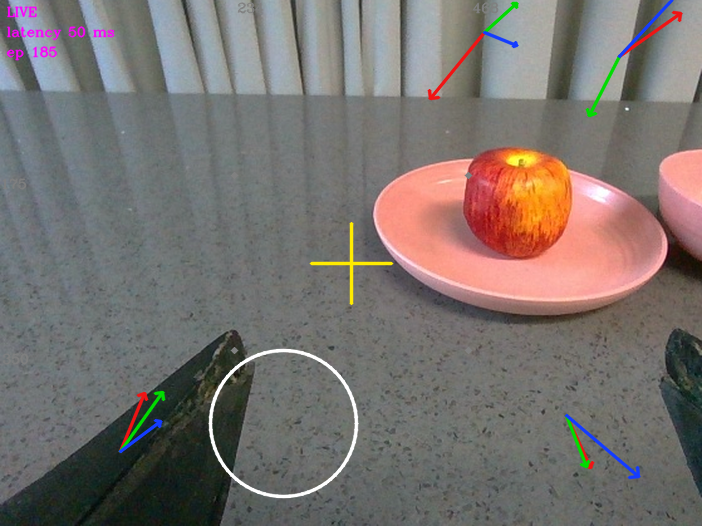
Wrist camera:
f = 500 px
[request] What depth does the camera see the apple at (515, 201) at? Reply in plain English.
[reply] The camera sees the apple at (515, 201) at a depth of 11.5 inches.
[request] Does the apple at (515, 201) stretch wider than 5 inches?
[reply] nope
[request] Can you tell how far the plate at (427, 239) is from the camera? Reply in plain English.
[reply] The depth at the plate at (427, 239) is 13.8 inches.
